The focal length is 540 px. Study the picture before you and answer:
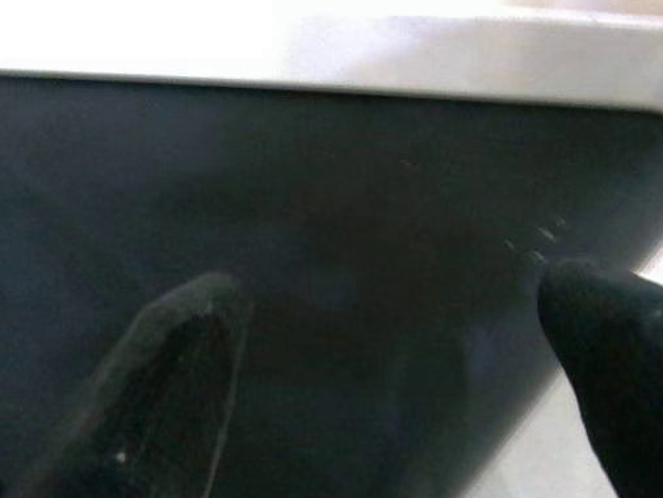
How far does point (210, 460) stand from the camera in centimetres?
8.2

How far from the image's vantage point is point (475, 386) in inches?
6.34

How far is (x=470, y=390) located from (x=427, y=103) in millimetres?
110

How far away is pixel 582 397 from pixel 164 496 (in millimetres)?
59

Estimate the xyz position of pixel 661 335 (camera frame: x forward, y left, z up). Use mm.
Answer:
(69, -43, -11)

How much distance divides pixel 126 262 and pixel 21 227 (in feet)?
0.14

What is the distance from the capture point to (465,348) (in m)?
0.17

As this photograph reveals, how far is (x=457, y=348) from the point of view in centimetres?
16.7

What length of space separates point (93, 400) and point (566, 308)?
0.235ft

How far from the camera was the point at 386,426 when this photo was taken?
0.15 m

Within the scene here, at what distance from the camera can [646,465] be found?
0.07 m

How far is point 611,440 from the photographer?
2.84 inches

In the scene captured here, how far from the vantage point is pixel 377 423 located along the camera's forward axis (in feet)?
0.50

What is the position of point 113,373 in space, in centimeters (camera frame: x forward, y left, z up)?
(6.8, 2.7, -1.5)

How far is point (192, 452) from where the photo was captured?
0.241 feet

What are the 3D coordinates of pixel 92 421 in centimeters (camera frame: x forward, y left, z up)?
(6.5, 2.8, -2.0)
